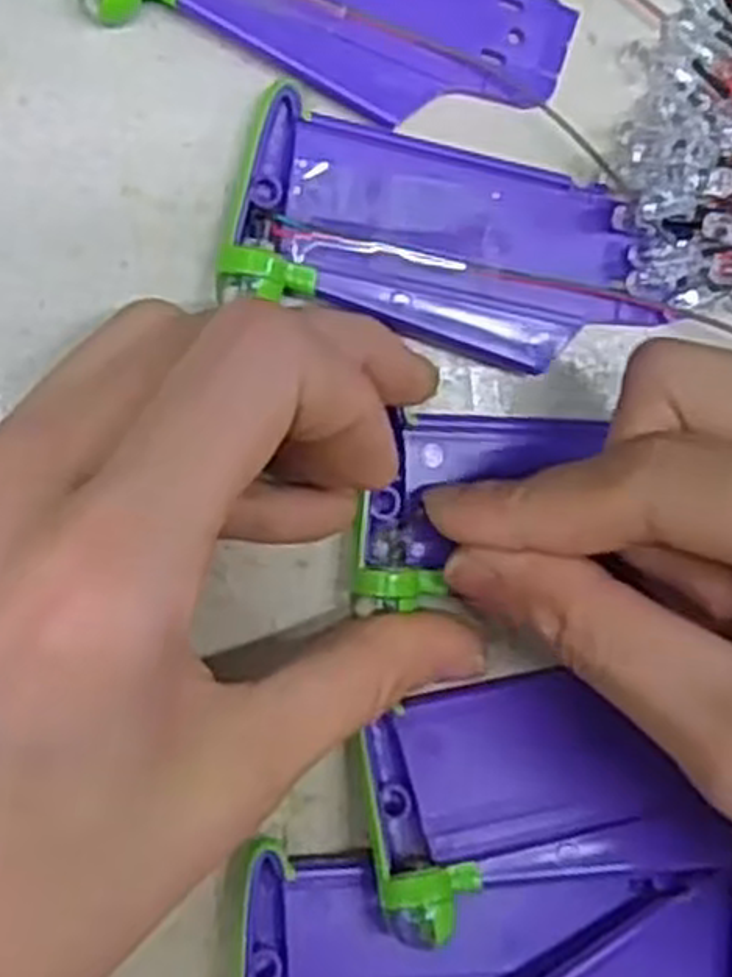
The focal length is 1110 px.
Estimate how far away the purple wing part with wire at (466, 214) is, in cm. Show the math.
Edges: (230, 203), (667, 321)
Physical size ≈ 8.6 cm
Apparent size = √((667 − 230)² + (321 − 203)²) = 453 px
Depth = focal length × physical size ÷ apparent size = 1110 × 8.6 ÷ 453 = 21.1 cm
